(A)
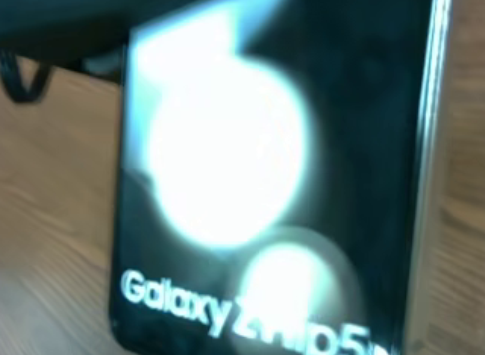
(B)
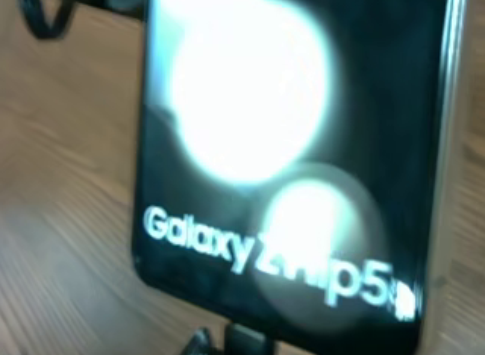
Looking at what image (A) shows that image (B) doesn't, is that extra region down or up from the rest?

Up

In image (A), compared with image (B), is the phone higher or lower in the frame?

Lower

